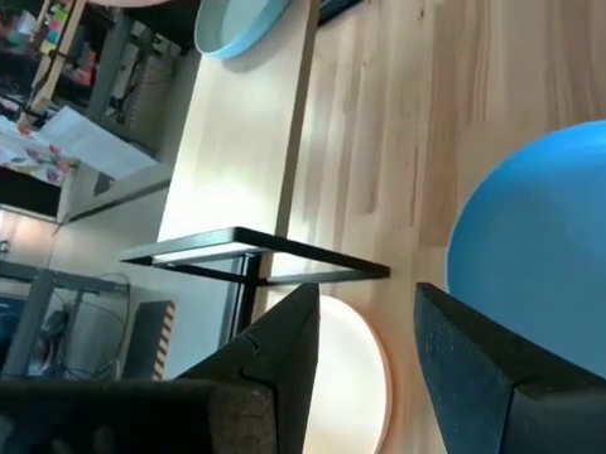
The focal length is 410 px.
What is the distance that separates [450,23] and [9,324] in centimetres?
324.7

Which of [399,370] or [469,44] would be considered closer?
[399,370]

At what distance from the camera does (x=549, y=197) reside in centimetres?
29.8

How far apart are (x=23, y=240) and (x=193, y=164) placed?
489.5 centimetres

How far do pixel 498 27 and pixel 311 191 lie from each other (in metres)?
0.271

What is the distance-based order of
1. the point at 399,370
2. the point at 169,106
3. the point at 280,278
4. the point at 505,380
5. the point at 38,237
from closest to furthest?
the point at 505,380, the point at 399,370, the point at 280,278, the point at 169,106, the point at 38,237

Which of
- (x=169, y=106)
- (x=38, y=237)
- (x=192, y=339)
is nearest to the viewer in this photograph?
(x=192, y=339)

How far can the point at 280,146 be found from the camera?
330mm

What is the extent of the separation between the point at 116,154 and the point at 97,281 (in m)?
1.056

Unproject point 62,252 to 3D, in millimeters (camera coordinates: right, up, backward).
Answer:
(-2575, -281, -4579)

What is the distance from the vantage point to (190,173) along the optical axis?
0.438 m

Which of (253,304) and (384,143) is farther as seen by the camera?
(253,304)

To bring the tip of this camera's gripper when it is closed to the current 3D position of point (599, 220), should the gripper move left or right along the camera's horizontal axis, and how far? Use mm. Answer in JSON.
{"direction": "right", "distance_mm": 190}

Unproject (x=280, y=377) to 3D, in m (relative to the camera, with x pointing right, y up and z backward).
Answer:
(-0.003, -0.023, -0.061)

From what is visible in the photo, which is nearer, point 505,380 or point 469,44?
point 505,380

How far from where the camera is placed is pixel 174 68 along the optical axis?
12.505 ft

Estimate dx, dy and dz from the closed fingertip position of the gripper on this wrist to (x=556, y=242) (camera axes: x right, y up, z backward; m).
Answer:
(0.169, 0.008, -0.179)

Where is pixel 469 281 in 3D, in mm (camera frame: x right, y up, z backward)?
(132, -44, -314)

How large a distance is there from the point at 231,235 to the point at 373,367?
195 millimetres

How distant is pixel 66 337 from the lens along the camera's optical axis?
9.802ft

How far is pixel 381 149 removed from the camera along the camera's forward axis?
17.82 inches

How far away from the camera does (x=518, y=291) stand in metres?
0.295

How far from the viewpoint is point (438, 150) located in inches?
15.62

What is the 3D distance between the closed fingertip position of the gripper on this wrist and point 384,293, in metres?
0.295

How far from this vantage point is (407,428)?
33.5 centimetres

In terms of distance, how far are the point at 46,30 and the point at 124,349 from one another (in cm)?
242.1

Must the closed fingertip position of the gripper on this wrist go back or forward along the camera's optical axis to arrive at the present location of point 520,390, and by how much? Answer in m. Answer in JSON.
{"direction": "back", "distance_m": 0.053}
